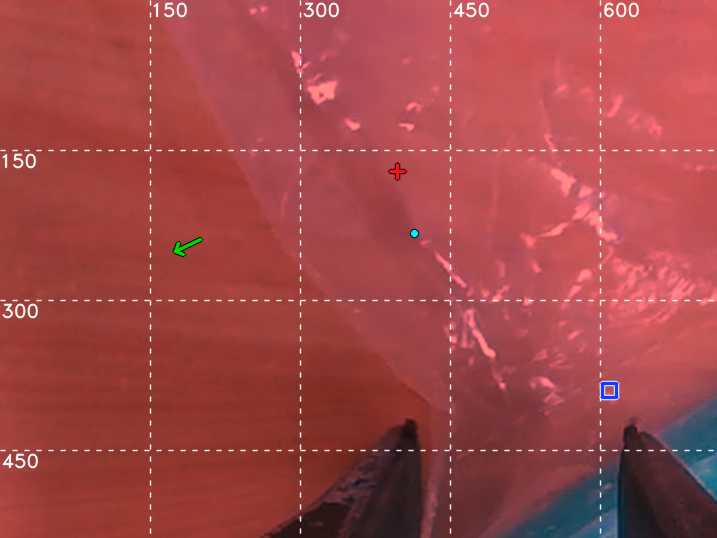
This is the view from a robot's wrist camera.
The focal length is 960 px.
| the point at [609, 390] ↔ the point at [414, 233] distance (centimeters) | 4.6 |
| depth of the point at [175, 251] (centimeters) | 13.8 |
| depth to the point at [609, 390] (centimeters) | 16.2 |
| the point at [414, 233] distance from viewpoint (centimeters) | 14.8 |
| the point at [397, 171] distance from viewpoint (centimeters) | 14.6 |
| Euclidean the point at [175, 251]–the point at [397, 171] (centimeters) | 3.4 |
